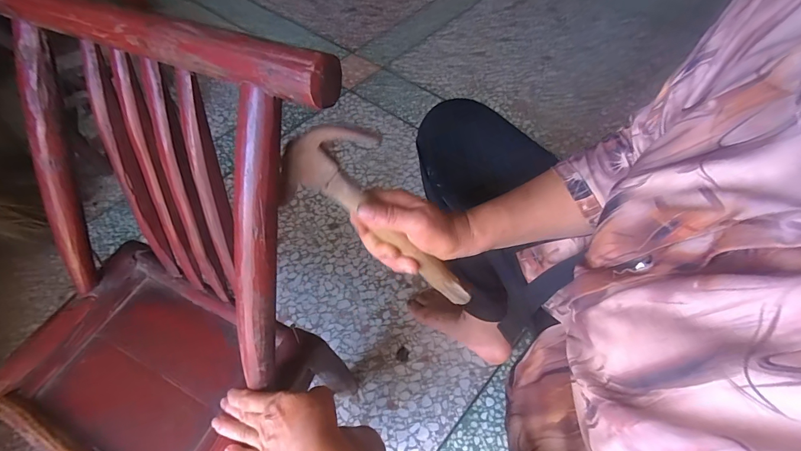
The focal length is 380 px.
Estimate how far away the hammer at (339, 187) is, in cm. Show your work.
Opposite edges: (282, 185), (470, 295)
Real span across the view ≈ 20.9 cm
Span in pixels = √((470 − 282)² + (295 − 185)²) = 218 px
Distance = focal length × real span ÷ span in pixels = 380 × 20.9 ÷ 218 = 36.4 cm
